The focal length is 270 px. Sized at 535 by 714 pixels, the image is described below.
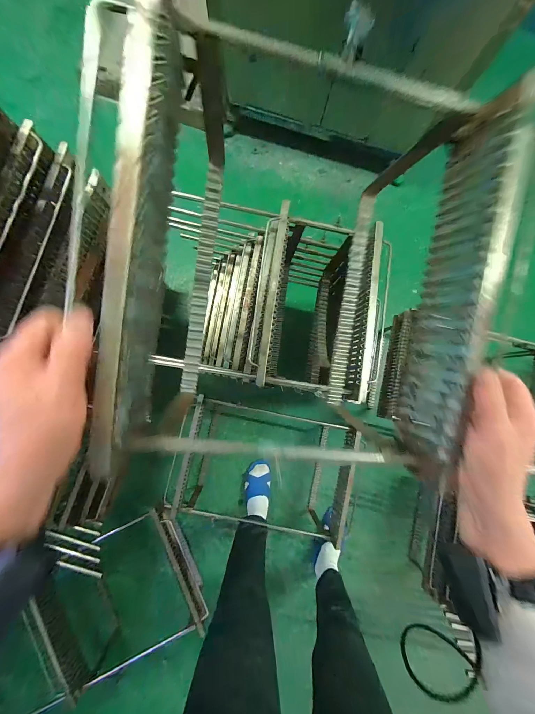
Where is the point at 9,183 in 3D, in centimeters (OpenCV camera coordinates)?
(-43.8, -29.4, 45.8)

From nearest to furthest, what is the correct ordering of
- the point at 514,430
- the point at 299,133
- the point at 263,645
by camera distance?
the point at 514,430
the point at 263,645
the point at 299,133

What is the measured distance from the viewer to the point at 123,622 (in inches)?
39.46

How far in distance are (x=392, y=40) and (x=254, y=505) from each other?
1624 mm

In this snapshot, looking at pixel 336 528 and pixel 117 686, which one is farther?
pixel 117 686

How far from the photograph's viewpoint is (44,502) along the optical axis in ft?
0.777

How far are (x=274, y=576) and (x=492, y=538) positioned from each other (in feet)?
3.710

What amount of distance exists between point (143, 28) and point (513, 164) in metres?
0.336

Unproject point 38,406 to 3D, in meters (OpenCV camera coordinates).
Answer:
(-0.171, 0.037, 0.201)

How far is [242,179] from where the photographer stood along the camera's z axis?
1338mm

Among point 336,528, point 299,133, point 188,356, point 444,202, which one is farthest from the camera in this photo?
point 299,133

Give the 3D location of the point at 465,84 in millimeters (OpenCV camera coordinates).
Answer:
(647, -892, 884)

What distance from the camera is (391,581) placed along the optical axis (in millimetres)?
1151

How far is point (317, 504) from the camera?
1.125 meters

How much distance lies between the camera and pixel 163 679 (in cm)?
114.5

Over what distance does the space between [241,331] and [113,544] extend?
1009 millimetres

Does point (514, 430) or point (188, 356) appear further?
point (188, 356)

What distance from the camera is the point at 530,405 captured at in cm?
27.1

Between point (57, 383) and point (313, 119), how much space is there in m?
1.439

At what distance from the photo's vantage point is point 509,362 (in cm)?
125.2

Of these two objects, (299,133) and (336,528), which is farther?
(299,133)

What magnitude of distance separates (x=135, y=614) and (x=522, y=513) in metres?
1.351

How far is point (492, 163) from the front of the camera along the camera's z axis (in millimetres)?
274
